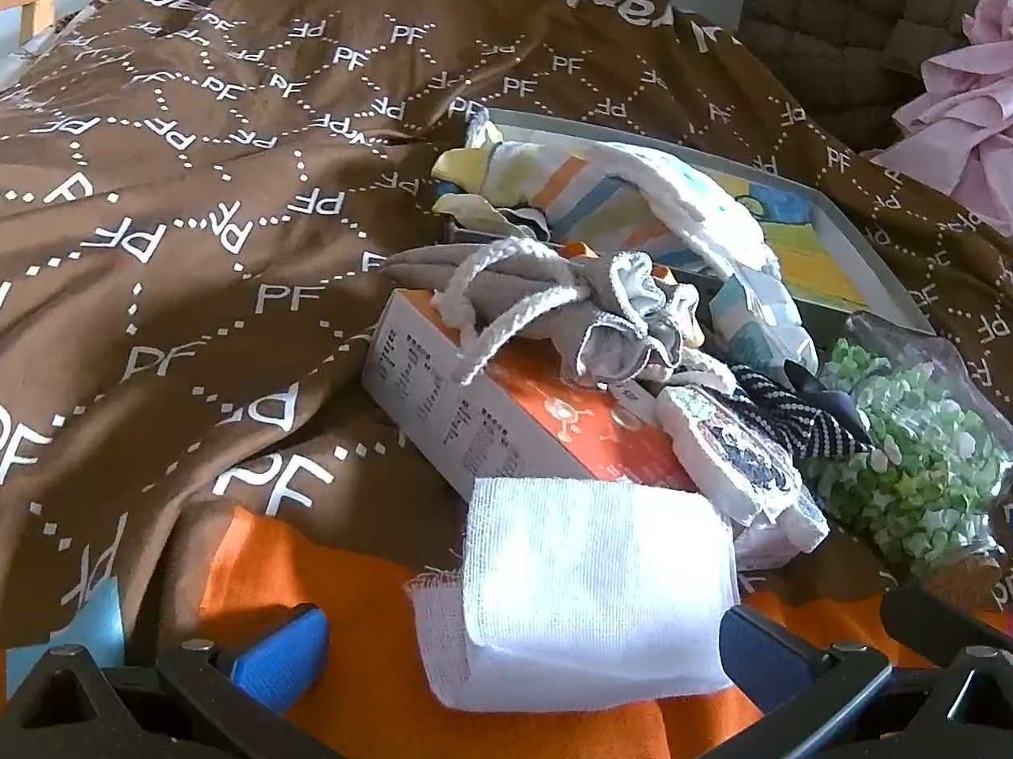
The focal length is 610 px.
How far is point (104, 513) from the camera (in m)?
0.145
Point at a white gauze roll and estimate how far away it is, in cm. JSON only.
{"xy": [590, 596], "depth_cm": 15.5}
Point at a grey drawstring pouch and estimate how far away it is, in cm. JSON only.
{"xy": [541, 288], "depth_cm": 16.3}
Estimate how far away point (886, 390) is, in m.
0.281
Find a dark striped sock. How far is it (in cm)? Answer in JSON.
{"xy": [801, 410], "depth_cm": 22.6}
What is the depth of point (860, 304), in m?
0.433
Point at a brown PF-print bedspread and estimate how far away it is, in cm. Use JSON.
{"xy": [112, 232], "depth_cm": 19.2}
